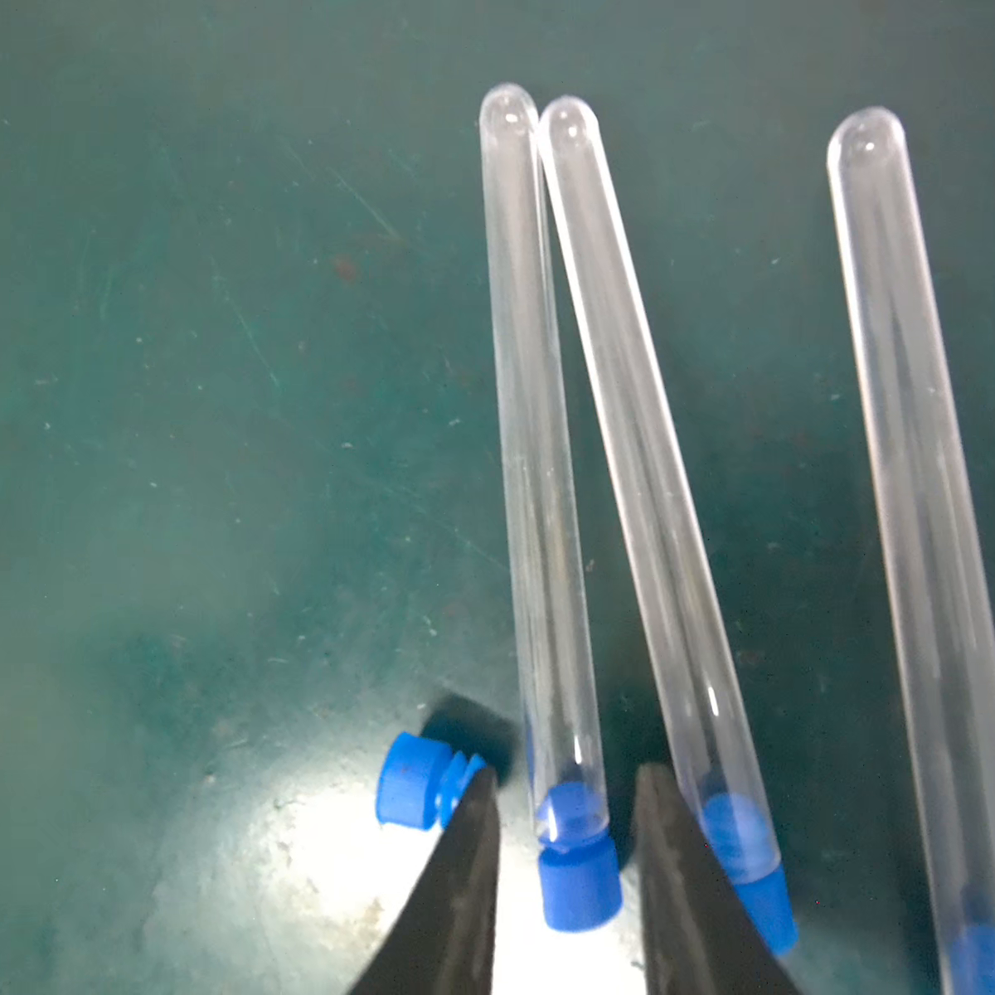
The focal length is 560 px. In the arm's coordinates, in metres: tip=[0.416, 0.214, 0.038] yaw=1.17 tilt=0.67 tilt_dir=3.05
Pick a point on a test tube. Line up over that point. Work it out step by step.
Test tube: pixel (693, 668)
Where the gripper would land: (585, 770)
Error right in the picture ≈ 0.022 m
Error up in the picture ≈ 0.020 m
Picture right, in the arm's axes = (cos(yaw), sin(yaw)) = (cos(1.17), sin(1.17)) = (0.390, 0.921)
Picture up, in the arm's axes = (-sin(yaw), cos(yaw)) = (-0.921, 0.390)
Move = error right * picture right + error up * picture up = 0.022 * (0.390, 0.921) + 0.020 * (-0.921, 0.390) = (-0.010, 0.028) m
New position = tip + move = (0.416, 0.214) + (-0.010, 0.028) = (0.406, 0.242) m
Distance to move = sqrt((-0.010)^2 + 0.028^2) = 0.030 m
Lined up before the move (within 0.02 m)? 0.030 >= 0.02, so no
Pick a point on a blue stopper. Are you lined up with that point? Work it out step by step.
Blue stopper: pixel (582, 900)
Where the gripper would land: (585, 770)
Error right in the picture ≈ 0.001 m
Error up in the picture ≈ -0.019 m
Picture right, in the arm's axes = (cos(yaw), sin(yaw)) = (cos(1.17), sin(1.17)) = (0.390, 0.921)
Picture up, in the arm's axes = (-sin(yaw), cos(yaw)) = (-0.921, 0.390)
Move = error right * picture right + error up * picture up = 0.001 * (0.390, 0.921) + (-0.019) * (-0.921, 0.390) = (0.018, -0.006) m
New position = tip + move = (0.416, 0.214) + (0.018, -0.006) = (0.434, 0.208) m
Distance to move = sqrt(0.018^2 + (-0.006)^2) = 0.019 m
Lined up (within 0.02 m)? 0.019 < 0.02, so yes
